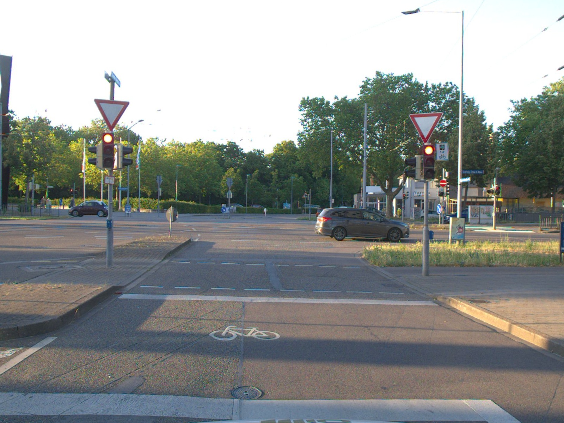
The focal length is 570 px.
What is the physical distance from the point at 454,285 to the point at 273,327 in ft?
19.3

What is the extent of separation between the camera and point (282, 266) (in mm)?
15608

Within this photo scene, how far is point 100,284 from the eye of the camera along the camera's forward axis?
11011 millimetres

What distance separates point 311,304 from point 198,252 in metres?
9.89

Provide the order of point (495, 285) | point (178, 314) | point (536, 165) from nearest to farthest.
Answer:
point (178, 314) → point (495, 285) → point (536, 165)

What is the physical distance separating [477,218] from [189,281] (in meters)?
41.1

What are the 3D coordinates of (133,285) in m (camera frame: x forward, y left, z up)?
(11.29, 2.95, -1.40)

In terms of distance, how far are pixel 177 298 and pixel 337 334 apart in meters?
3.65

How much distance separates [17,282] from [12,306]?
3.98 metres

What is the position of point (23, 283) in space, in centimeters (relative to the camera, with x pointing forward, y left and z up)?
(1098, 501, -134)

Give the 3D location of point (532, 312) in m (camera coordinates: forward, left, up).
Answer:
(8.46, -3.70, -1.42)

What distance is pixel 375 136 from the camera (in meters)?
72.6

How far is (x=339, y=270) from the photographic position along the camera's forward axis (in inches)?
596

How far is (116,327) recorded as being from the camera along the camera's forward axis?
24.1 feet

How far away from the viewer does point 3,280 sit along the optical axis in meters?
11.7

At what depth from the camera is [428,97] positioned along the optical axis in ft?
223

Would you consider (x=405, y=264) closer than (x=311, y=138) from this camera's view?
Yes

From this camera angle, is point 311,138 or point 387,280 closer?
point 387,280

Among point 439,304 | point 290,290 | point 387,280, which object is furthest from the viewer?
point 387,280

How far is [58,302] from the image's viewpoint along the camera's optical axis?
834 centimetres

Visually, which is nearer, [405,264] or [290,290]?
[290,290]

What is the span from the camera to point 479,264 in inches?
656

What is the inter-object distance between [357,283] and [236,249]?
8.75m
